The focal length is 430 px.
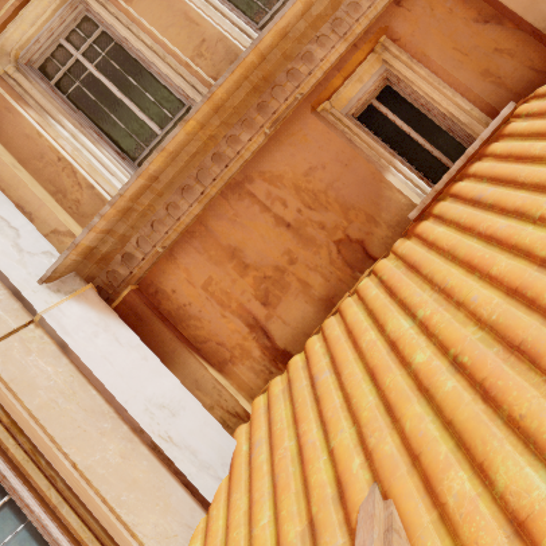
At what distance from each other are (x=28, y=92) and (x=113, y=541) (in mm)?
4835

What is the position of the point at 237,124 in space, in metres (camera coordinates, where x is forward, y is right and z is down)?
(4.53, -0.37, -1.61)

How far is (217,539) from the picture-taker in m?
3.68

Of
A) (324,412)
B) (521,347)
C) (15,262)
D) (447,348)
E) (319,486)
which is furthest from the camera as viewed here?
(15,262)

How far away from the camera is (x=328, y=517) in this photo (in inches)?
109

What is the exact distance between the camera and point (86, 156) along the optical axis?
516 cm

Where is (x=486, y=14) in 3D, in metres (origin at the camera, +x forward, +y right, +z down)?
(3.98, 2.26, -2.75)

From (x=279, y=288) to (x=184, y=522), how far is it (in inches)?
83.9

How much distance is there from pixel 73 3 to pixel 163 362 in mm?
4552

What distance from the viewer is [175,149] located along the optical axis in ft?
14.4

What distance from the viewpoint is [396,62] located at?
4.38 metres

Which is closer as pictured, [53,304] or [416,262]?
[416,262]

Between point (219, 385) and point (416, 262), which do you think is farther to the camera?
point (219, 385)

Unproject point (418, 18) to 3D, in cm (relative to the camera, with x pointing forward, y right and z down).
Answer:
(416, 157, -276)

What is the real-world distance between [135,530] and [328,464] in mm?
1819

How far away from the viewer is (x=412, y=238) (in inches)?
163

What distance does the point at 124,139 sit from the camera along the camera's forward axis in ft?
17.8

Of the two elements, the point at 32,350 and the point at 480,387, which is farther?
the point at 32,350

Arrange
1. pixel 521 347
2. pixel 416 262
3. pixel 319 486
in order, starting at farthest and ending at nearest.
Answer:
pixel 416 262
pixel 319 486
pixel 521 347

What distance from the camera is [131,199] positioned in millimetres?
4523

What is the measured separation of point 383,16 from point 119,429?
15.9 feet

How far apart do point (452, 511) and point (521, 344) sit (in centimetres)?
88

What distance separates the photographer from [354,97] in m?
4.64
